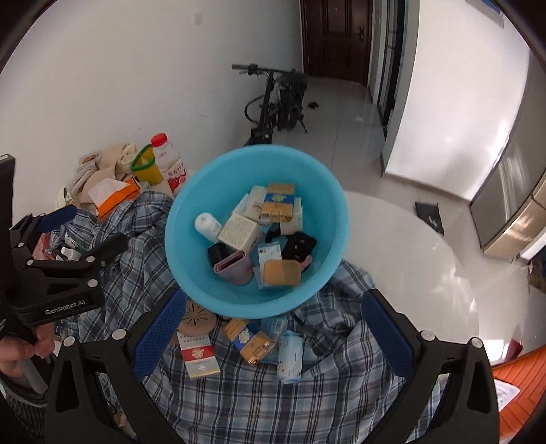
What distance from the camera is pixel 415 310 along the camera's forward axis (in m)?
0.326

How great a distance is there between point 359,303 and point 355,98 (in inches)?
128.84

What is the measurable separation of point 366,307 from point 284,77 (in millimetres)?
1723

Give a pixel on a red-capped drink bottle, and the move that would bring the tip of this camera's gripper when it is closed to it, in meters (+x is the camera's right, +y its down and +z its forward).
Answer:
(171, 164), offset (-0.243, -0.191, 0.316)

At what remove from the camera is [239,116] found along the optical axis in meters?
1.580

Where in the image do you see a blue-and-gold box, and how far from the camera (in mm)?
[249,343], 290 mm

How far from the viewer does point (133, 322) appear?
1.079ft

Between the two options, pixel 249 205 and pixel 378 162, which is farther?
pixel 378 162

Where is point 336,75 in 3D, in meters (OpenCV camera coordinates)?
(1.185, -2.814, 2.961)

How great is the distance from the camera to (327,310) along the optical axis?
313 mm

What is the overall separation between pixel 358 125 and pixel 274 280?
2.372 meters

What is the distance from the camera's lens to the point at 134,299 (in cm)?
35.8

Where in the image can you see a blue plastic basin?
(324, 191)

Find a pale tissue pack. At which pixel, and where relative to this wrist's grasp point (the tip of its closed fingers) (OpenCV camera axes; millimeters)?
(290, 355), offset (27, 156, 149)

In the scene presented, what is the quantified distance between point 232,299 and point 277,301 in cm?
9.5

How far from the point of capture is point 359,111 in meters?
2.282

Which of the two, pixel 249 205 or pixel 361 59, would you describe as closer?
pixel 249 205

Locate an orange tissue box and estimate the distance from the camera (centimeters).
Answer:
(116, 195), 44.4 centimeters

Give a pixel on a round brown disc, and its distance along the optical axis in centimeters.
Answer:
(198, 319), 32.6 centimeters

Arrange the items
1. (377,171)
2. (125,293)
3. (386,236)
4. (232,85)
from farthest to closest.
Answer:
(377,171) > (232,85) > (386,236) > (125,293)

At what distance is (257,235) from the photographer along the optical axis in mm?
394

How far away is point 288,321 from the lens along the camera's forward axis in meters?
0.338

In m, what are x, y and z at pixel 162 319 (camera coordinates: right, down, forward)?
(-0.051, 0.042, 0.081)
